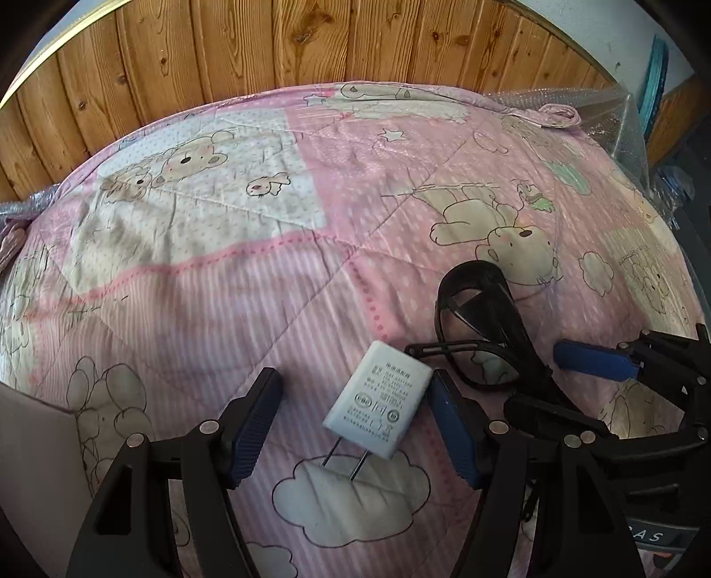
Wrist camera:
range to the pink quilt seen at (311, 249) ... 15.7 cm
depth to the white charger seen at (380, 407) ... 10.0 cm
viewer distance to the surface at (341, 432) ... 9.5 cm
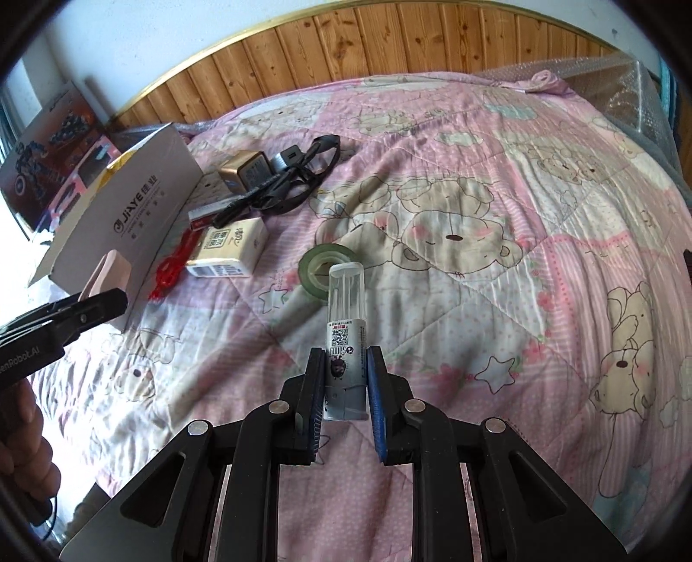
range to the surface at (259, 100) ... 54.6 cm
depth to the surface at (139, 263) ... 27.3 cm
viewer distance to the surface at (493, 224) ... 20.2 cm
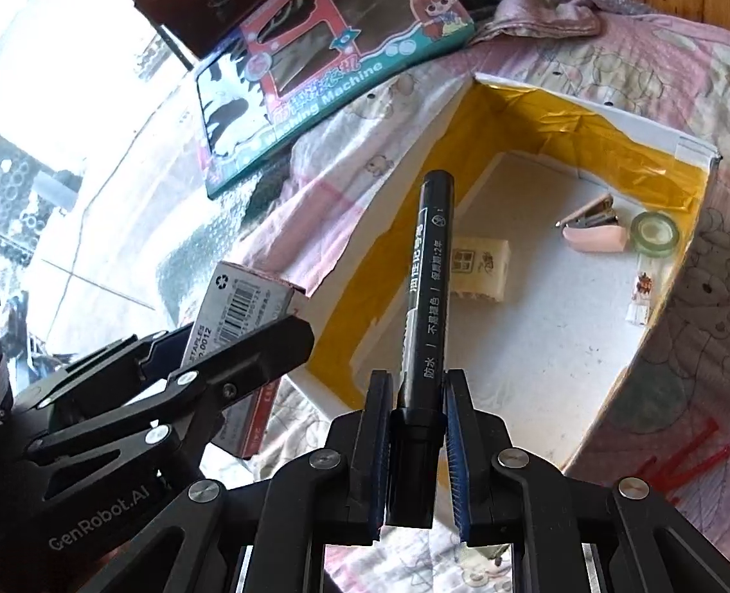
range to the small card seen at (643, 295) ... 27.7 cm
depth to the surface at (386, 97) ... 47.1 cm
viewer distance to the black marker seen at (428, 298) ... 12.7 cm
